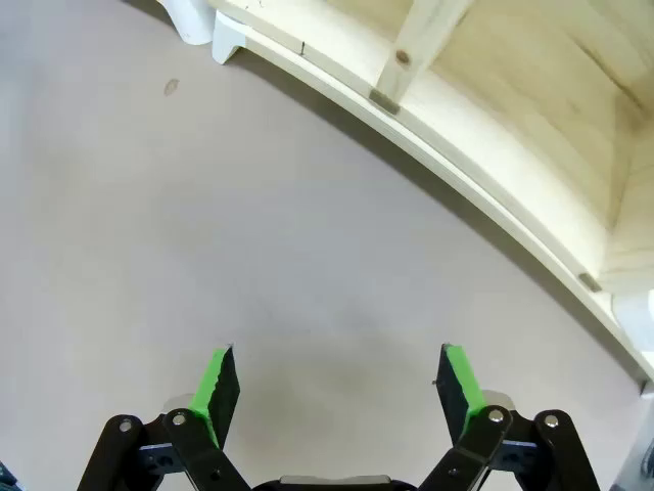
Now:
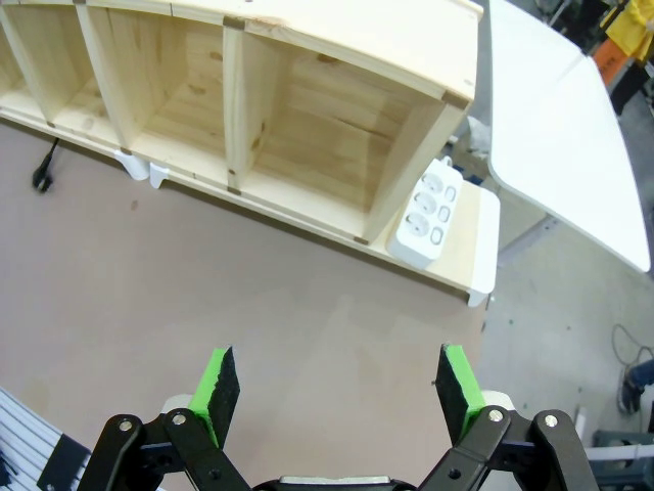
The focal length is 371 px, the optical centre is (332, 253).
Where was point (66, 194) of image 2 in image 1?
[66, 54]
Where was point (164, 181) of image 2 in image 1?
[237, 51]
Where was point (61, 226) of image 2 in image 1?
[42, 106]
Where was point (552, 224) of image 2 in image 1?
out of view
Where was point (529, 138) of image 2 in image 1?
out of view
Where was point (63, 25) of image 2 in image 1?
out of view
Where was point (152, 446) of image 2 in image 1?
on the gripper
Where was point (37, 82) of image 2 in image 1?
out of view
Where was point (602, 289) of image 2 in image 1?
out of view
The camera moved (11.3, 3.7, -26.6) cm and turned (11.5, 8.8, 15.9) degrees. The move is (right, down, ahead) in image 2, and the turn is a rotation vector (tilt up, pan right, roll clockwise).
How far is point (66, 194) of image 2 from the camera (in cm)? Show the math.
Same point in image 1: (66, 54)
Lens distortion: too large to triangulate
Depth ≈ 49.7 cm
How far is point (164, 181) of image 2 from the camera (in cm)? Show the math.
Same point in image 1: (237, 51)
Lens distortion: too large to triangulate
Depth ≈ 54.1 cm
